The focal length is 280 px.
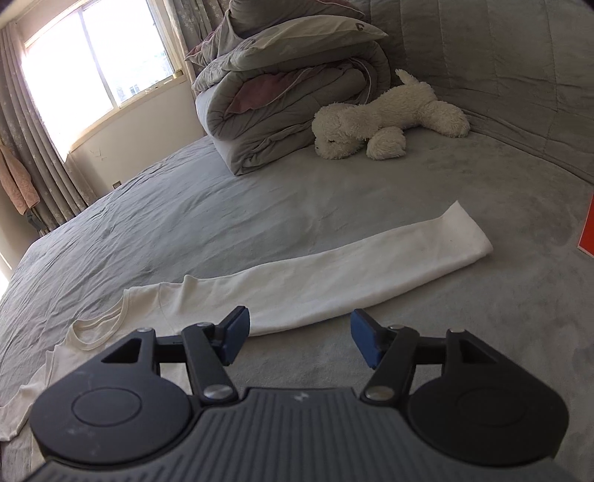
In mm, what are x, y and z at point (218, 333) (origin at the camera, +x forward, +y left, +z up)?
(93, 29, -31)

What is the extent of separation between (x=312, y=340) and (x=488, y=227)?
24.4cm

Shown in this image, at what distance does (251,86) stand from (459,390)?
676 millimetres

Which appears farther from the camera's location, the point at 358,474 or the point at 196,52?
the point at 196,52

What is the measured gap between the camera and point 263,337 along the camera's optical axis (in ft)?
0.891

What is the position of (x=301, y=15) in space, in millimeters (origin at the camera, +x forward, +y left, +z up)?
(541, -6, 610)

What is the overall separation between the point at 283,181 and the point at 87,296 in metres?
0.492

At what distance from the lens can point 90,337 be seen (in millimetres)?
347

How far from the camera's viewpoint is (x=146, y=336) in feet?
0.256

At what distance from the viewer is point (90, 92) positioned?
1665 millimetres

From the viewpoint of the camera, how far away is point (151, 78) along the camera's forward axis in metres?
1.909

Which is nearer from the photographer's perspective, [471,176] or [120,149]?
[471,176]

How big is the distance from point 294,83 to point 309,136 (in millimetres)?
142

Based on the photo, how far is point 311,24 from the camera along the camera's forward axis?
0.469 metres

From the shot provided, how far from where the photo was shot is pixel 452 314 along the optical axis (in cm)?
21.8

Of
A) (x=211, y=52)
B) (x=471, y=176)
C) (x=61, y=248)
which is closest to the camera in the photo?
(x=471, y=176)

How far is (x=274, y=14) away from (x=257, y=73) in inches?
7.40

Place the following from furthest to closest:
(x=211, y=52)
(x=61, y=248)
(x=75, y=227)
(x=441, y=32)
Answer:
(x=75, y=227), (x=61, y=248), (x=211, y=52), (x=441, y=32)

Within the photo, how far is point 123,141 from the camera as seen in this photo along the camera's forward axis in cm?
197.1

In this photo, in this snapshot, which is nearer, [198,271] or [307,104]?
[198,271]

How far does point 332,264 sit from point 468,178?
0.838 feet

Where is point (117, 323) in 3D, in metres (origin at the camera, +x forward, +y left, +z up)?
(0.342, 0.278, -0.119)

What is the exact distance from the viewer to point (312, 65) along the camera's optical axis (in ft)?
1.975
